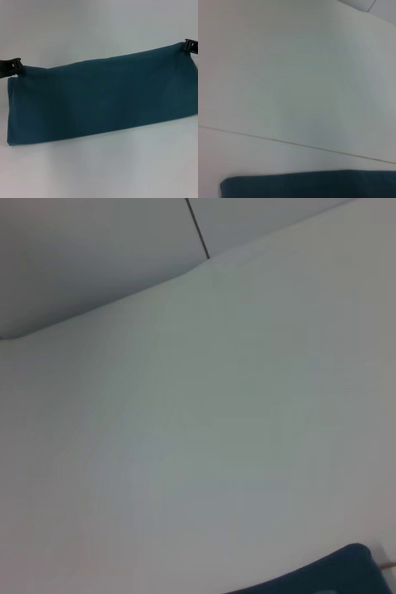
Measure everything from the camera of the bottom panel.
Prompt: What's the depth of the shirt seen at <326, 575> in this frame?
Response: ~0.319 meters.

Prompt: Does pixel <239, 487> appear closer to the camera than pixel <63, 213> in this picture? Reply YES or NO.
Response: YES.

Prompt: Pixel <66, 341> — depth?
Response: ~0.787 meters.

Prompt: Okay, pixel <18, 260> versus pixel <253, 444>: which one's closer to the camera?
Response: Pixel <253, 444>.

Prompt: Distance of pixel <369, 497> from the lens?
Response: ~0.354 meters.

